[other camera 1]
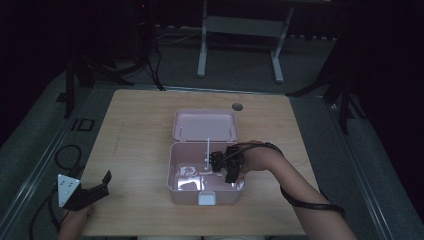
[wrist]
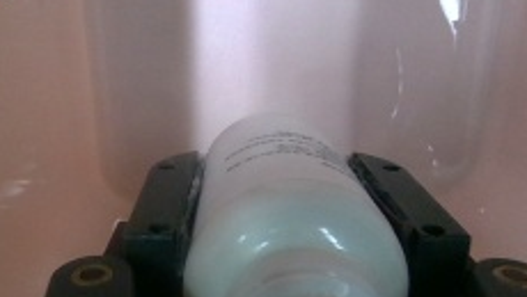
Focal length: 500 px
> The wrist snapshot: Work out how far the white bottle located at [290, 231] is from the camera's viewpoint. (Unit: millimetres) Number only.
70
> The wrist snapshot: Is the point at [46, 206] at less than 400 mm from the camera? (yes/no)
yes
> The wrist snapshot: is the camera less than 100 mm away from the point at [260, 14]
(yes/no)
no
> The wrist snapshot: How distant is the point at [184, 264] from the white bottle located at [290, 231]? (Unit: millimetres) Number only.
18
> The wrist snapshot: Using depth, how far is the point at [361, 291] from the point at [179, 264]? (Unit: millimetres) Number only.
27
